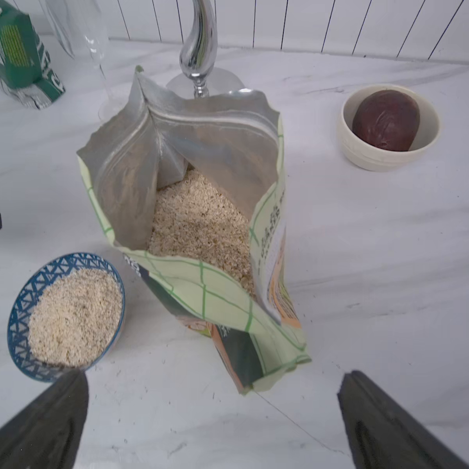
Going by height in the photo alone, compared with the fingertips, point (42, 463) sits lower.
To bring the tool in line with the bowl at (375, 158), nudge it right.
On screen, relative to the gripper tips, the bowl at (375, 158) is higher.
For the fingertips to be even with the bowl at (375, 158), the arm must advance 10.4 inches.
